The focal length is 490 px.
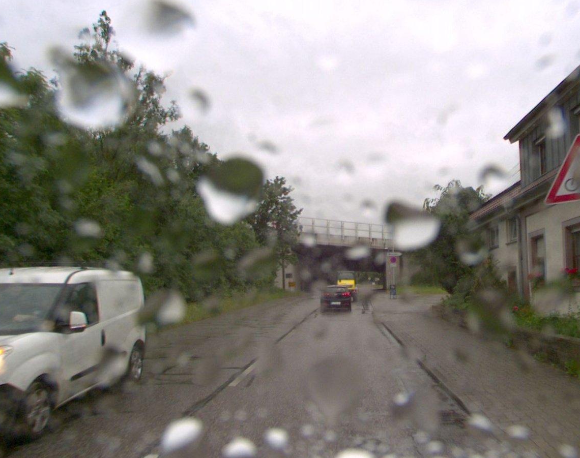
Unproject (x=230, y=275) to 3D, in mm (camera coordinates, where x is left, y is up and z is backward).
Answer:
(4474, -3679, -38294)

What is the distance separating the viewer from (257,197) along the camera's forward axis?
5862 cm

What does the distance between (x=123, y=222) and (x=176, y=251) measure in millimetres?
7514

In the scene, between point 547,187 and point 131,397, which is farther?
point 131,397

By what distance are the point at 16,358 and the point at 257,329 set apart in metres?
11.3

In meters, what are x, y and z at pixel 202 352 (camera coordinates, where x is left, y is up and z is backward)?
(1.92, -2.74, -10.96)

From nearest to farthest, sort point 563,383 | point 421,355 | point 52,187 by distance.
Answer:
point 563,383
point 421,355
point 52,187

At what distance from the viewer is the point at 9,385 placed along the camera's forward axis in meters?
4.66

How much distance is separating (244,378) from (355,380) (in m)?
1.75

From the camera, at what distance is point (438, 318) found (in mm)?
17168

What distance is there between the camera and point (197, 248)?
29451 millimetres

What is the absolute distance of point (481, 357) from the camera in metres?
8.62

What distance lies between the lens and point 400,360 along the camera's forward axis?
9.33 m

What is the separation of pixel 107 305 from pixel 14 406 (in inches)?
87.9

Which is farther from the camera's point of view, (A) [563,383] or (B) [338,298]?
(B) [338,298]

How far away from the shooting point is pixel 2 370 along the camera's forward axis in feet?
15.1

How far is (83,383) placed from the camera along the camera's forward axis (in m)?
5.99

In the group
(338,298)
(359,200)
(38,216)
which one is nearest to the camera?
(38,216)

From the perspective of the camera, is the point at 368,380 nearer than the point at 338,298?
Yes

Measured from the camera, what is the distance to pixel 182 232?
28618 mm

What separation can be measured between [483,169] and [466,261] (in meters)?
13.7

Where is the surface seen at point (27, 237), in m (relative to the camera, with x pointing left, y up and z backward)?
(6.88, -0.29, -13.67)

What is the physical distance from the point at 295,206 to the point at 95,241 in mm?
46475
